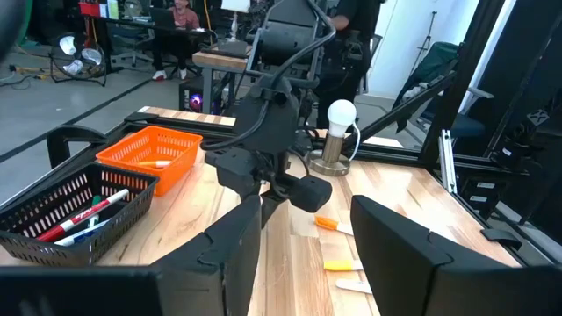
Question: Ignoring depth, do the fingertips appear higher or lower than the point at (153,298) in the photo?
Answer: higher

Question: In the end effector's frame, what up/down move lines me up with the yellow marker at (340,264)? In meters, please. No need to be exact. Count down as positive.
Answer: 0.20

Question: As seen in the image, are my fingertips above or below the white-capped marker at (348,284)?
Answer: above

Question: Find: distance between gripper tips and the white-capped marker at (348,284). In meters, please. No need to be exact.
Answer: 0.28

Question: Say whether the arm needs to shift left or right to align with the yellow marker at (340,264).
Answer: right

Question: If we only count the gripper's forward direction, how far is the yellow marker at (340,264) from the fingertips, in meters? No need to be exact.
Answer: 0.21

